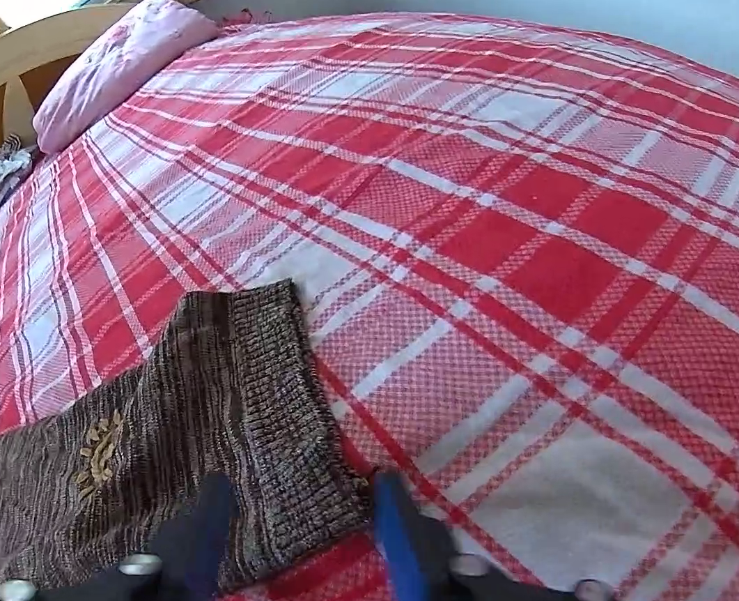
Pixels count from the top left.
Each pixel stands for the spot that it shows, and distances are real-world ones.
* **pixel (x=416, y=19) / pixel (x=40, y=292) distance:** 51.0 cm.
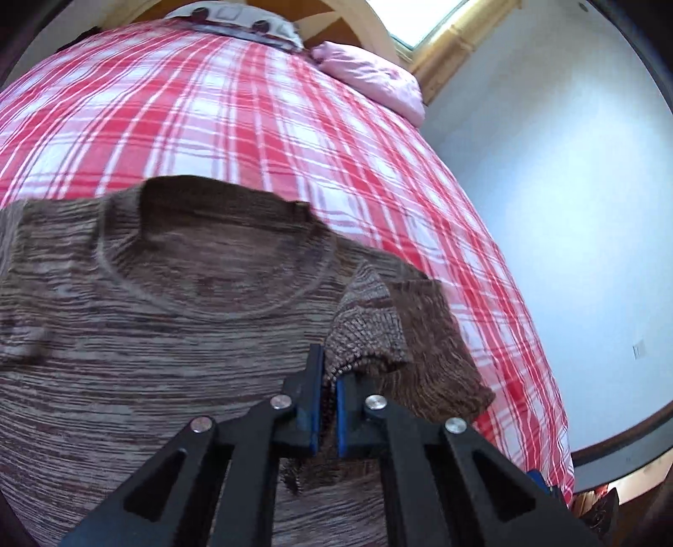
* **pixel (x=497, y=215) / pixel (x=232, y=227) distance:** 165.3 cm.
